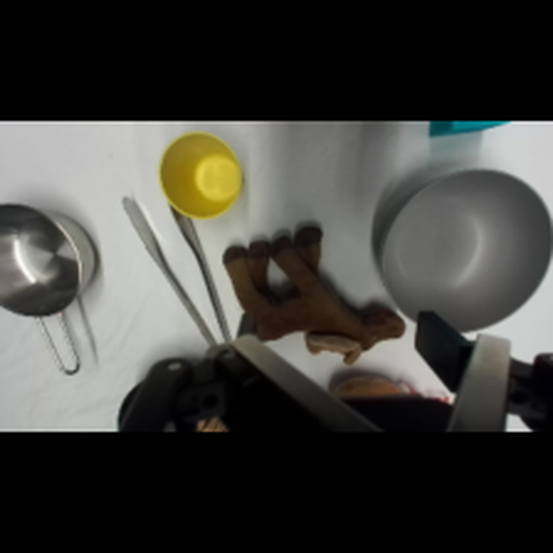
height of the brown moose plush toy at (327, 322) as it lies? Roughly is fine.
About 5 cm.
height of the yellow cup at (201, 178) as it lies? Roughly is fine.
About 7 cm.
